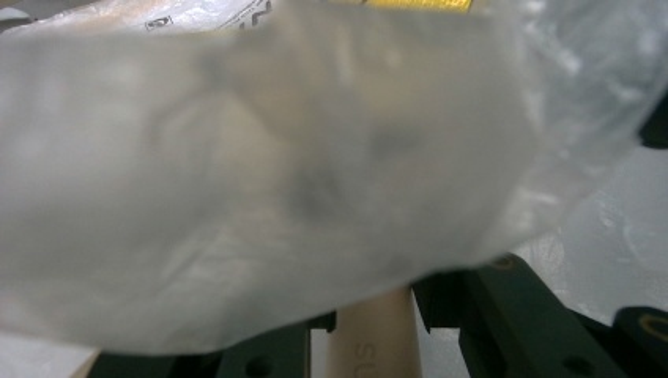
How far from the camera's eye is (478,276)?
0.068 metres

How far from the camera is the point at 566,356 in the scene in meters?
0.049

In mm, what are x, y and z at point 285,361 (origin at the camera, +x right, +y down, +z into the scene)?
(-7, 25, 48)

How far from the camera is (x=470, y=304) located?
2.79 inches

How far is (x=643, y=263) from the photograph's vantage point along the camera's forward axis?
116mm

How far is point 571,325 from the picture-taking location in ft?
0.176

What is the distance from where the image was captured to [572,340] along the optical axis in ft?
0.168

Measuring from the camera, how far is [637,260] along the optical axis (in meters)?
0.118

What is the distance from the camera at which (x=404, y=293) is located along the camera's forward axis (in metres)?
0.083

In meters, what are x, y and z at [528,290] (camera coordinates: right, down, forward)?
(0.036, 0.019, 0.062)

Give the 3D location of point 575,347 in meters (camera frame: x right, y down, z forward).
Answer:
(0.036, 0.024, 0.050)

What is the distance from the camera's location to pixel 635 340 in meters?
0.056
